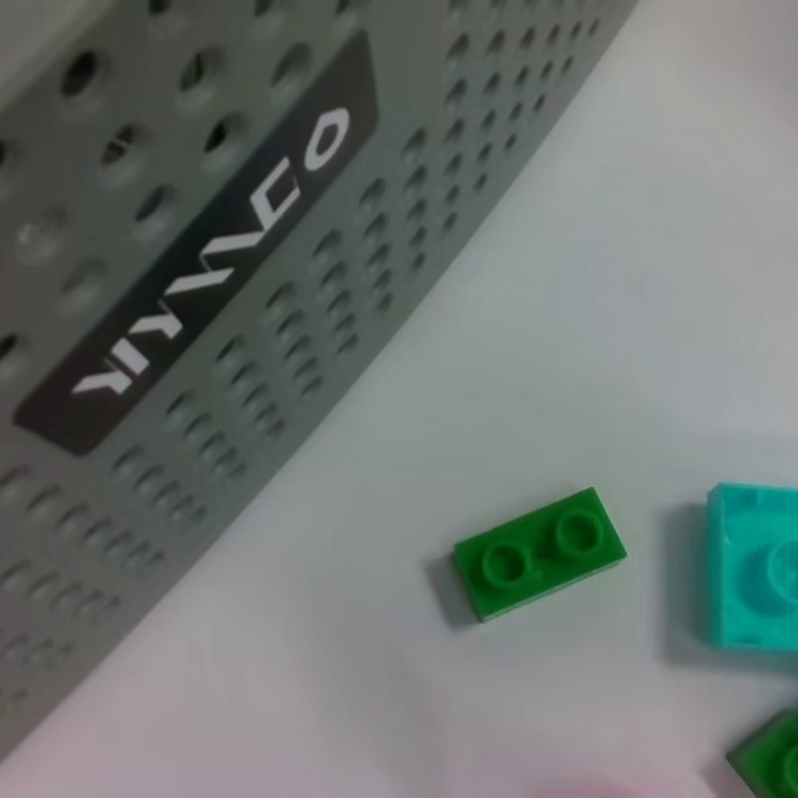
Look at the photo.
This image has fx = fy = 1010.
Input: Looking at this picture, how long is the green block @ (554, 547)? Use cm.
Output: Approx. 3.1 cm.
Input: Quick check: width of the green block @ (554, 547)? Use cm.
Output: Approx. 1.5 cm.
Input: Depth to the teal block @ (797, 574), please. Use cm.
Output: Approx. 19.9 cm.
